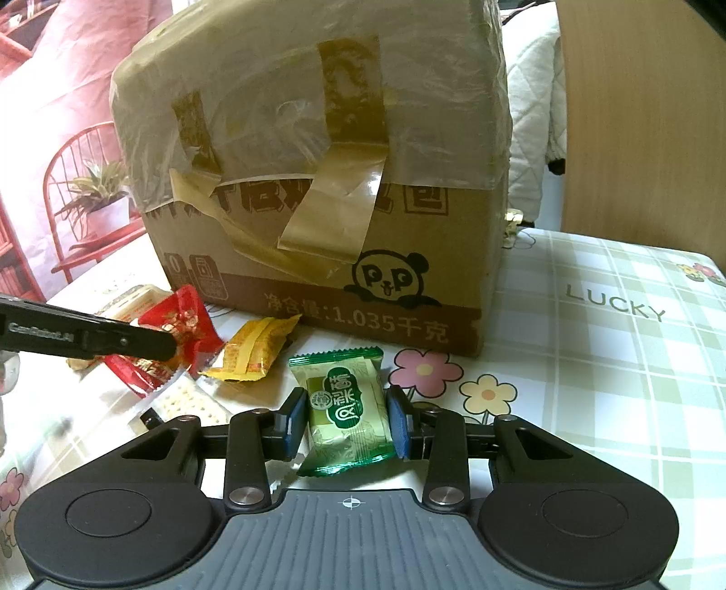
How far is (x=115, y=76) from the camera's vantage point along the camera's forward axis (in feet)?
0.566

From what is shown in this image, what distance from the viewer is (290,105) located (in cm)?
14.4

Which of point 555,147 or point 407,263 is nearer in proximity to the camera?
point 407,263

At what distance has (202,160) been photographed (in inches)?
7.40

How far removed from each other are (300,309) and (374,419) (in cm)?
12.6

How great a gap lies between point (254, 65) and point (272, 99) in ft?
0.074

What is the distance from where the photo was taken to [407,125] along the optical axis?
0.130 metres

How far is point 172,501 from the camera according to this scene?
50 millimetres

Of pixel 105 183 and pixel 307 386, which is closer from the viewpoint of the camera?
pixel 307 386

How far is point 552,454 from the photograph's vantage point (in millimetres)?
67

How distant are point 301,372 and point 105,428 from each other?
17.2cm

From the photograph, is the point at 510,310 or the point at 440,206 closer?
the point at 440,206

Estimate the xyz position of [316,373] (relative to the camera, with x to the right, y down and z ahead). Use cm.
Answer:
(-1.3, 2.3, 13.3)

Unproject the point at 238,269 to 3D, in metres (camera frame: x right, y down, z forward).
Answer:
(-0.081, -0.032, 0.239)

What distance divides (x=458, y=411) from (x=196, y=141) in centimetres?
22.3

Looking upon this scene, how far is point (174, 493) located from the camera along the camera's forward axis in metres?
0.052

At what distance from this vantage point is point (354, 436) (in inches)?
4.72

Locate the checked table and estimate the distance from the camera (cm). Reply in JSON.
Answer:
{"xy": [613, 363], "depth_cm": 16.6}
